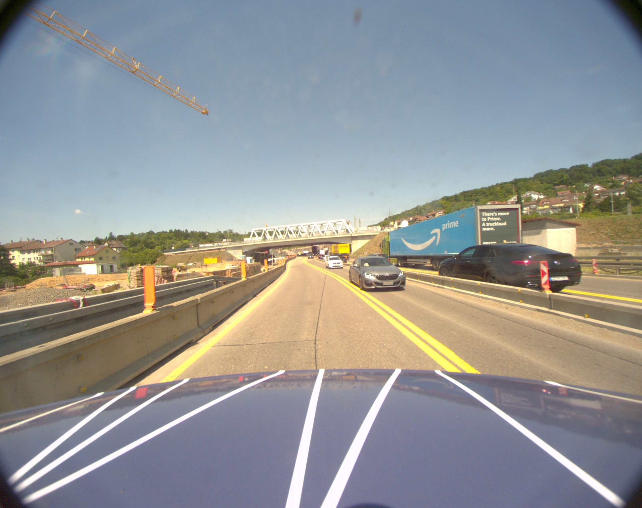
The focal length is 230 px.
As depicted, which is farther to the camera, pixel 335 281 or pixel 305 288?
pixel 335 281

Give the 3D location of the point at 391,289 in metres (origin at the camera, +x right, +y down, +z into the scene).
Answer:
(3.14, 1.49, 10.19)

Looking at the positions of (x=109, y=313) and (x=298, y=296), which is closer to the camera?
(x=109, y=313)

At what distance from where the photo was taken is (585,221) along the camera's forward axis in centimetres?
5692

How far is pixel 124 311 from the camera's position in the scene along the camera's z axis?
143 inches

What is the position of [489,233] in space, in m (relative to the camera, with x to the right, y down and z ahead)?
(8.66, -1.20, 11.64)

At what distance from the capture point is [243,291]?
8.18 metres

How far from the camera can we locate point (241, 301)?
7.79m

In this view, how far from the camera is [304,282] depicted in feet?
47.9

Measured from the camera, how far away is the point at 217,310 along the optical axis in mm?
5727

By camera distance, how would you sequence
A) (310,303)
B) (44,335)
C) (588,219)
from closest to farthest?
(44,335)
(310,303)
(588,219)

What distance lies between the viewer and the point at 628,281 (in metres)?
9.15

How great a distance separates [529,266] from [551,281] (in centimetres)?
48

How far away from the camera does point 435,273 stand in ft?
52.2

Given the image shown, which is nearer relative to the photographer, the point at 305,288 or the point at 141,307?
the point at 141,307

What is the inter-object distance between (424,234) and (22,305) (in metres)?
30.5

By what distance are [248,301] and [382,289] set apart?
230 inches

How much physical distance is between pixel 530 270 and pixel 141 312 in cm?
806

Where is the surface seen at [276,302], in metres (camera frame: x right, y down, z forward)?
(-1.73, 1.72, 8.44)

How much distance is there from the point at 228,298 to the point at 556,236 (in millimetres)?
35571

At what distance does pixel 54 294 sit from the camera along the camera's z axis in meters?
17.5

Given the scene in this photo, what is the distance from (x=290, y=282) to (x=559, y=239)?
31764mm

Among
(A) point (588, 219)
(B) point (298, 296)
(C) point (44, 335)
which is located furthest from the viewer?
(A) point (588, 219)
